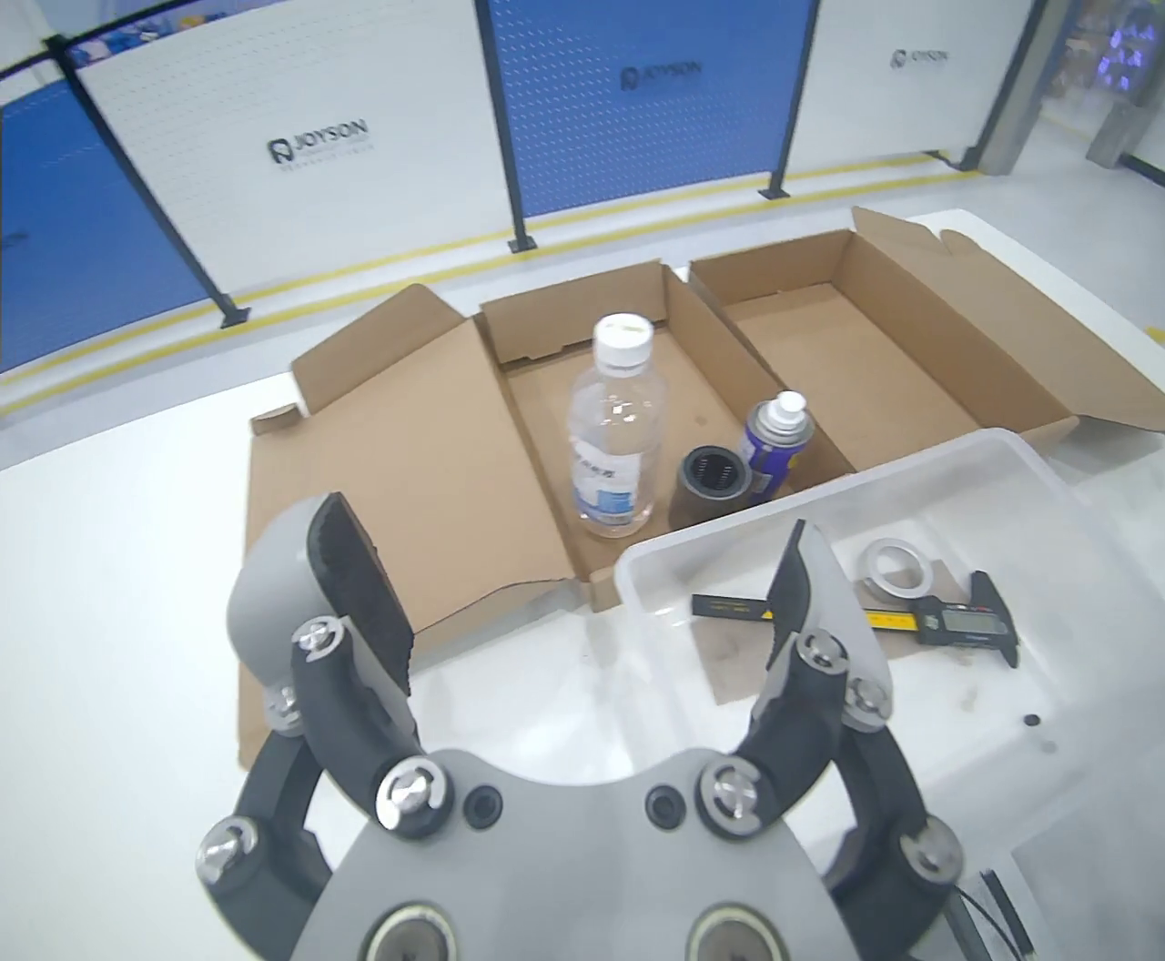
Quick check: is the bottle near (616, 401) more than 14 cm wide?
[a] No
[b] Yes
a
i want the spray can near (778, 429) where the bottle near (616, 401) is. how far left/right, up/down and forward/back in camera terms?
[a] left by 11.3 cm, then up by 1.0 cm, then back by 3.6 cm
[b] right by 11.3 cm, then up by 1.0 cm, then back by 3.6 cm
a
